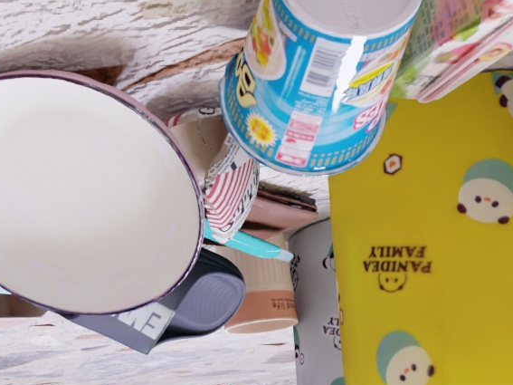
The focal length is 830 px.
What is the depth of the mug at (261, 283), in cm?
94.2
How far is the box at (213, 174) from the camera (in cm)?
63.9
